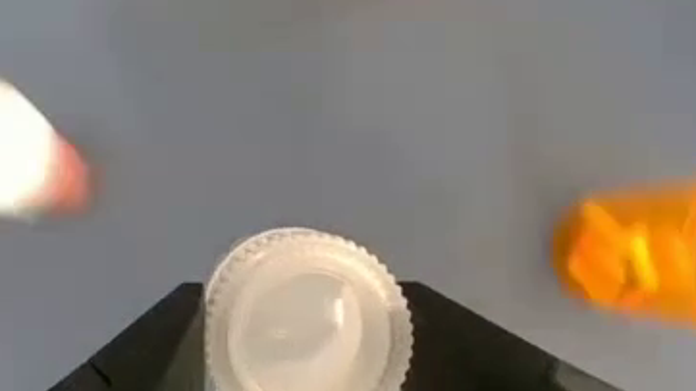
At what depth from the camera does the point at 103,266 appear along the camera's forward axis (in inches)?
7.73

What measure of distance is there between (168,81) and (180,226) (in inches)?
1.91

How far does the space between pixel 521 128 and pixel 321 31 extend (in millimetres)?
77

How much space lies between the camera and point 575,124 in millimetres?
233

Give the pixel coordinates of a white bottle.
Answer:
[309, 336]

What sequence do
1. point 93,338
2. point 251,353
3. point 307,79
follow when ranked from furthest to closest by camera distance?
point 307,79 > point 93,338 > point 251,353

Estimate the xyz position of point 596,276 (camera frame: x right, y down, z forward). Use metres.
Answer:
(0.074, 0.025, 0.201)

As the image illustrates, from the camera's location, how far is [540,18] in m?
0.234

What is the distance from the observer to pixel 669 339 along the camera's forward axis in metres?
0.234

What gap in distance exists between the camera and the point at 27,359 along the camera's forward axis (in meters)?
0.189

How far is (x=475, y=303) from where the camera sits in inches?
8.68

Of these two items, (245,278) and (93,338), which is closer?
(245,278)

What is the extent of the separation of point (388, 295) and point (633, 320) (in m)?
0.163

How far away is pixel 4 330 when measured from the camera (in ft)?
0.618

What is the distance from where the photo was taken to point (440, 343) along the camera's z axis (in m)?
0.094

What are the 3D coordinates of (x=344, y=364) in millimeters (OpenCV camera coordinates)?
(-1, 26, 97)

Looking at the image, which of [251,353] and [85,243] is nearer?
[251,353]

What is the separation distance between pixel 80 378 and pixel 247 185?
0.143 m
